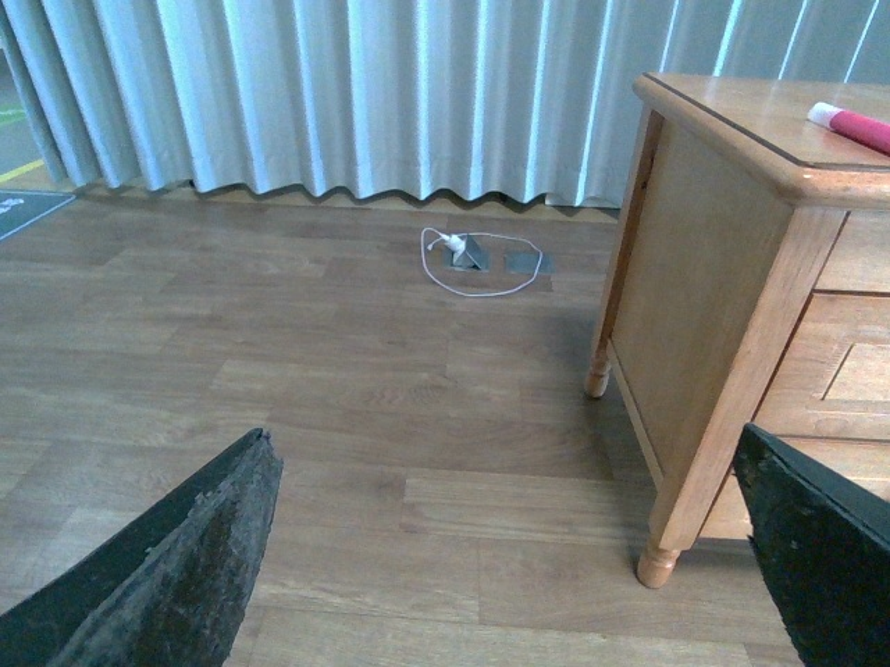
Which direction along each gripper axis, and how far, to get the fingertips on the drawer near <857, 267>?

right: 0.298 m, down: 0.090 m, forward: 0.303 m

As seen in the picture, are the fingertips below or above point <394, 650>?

above

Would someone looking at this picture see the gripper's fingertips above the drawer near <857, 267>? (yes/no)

no

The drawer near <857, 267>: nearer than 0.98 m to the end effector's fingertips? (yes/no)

yes

